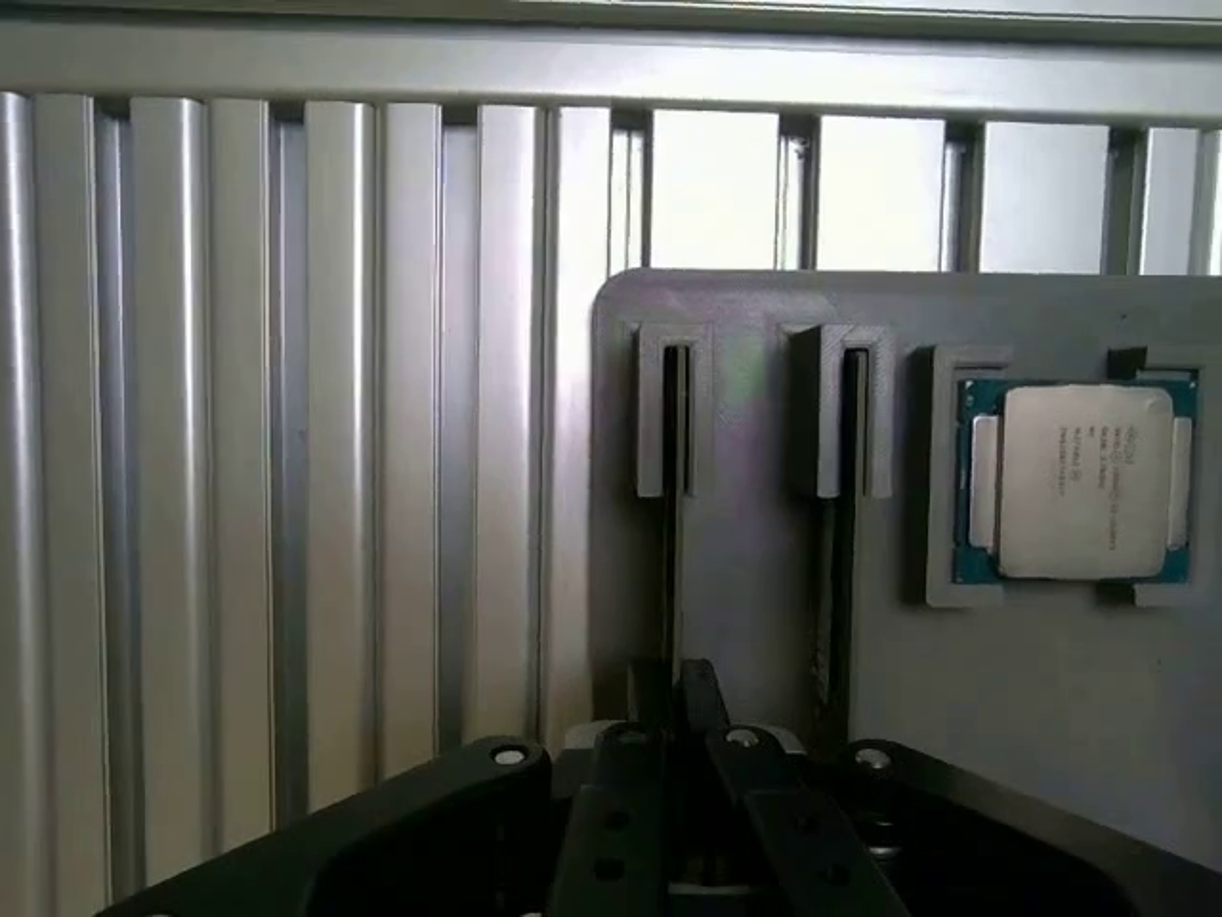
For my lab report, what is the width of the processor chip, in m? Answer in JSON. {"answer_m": 0.038}
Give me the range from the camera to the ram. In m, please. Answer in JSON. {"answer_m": 0.168}
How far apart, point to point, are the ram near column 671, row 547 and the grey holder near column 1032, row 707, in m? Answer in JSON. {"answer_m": 0.096}
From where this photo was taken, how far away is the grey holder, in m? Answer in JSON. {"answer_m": 0.177}
